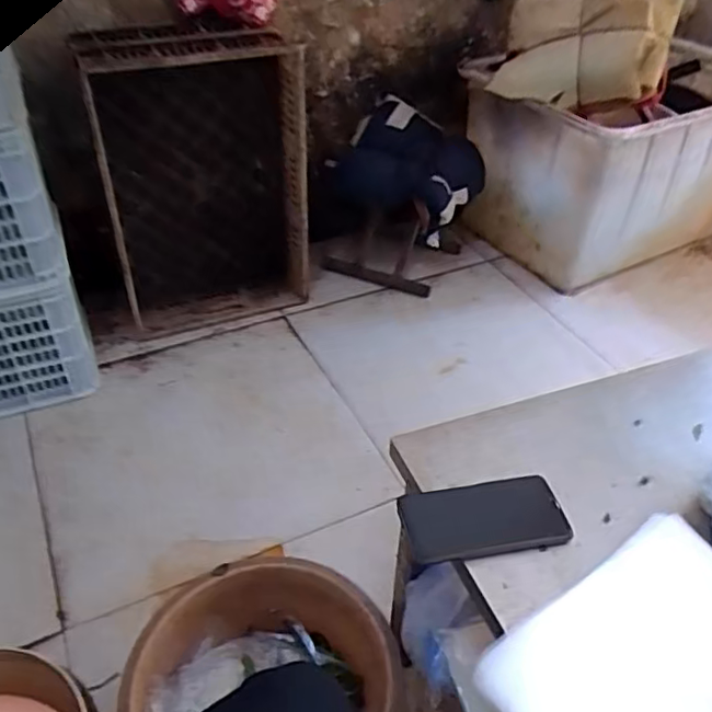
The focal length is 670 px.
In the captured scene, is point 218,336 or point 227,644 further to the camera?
point 218,336

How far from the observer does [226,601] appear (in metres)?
0.930

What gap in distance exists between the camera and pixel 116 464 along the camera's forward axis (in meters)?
1.250

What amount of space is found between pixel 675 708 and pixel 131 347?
1196 millimetres

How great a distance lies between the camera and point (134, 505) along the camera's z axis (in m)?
1.208

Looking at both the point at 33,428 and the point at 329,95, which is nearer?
the point at 33,428

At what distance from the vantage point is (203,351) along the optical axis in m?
1.412

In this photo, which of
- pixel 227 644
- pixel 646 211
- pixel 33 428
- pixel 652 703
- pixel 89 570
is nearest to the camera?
pixel 652 703

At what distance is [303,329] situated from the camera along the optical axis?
1502 millimetres

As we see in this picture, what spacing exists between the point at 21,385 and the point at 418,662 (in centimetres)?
91.5

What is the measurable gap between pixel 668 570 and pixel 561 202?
1.125m

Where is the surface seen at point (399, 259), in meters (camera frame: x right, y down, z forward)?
(0.108, -0.243, 1.680)

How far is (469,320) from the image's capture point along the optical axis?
153.5cm

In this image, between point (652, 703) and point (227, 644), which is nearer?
point (652, 703)

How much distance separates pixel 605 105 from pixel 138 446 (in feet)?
3.719

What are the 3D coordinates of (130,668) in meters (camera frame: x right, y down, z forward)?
(-0.285, 0.397, 0.852)

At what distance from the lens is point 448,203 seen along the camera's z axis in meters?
1.439

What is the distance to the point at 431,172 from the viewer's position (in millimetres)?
1457

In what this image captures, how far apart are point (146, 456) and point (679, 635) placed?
971mm

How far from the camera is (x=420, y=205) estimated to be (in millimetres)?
1479

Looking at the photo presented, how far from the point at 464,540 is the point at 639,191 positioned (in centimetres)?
117.9

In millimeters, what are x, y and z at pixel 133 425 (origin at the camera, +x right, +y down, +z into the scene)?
(-427, 133, 1288)

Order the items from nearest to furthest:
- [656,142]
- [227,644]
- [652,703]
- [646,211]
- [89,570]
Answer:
[652,703] → [227,644] → [89,570] → [656,142] → [646,211]
